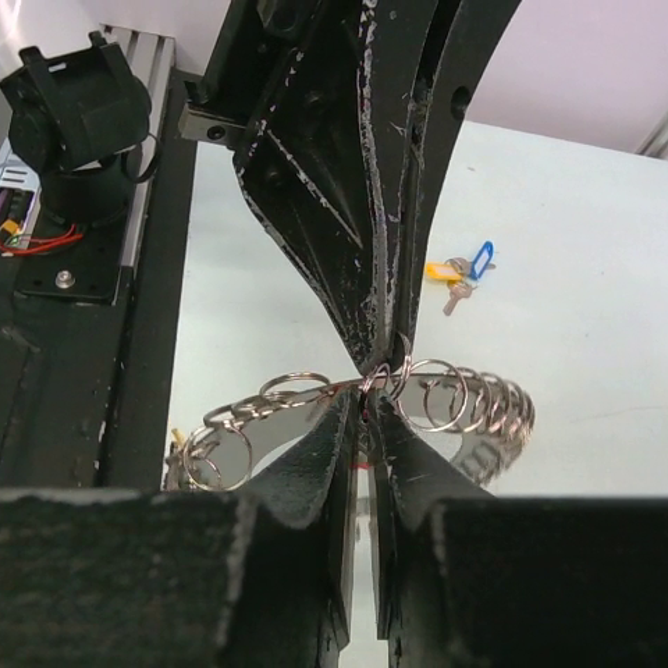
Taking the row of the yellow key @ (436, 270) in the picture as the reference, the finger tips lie below it.
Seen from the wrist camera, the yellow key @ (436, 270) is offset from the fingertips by 71mm to the right.
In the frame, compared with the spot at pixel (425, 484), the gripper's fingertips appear higher.
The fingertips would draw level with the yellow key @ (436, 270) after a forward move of 318mm.
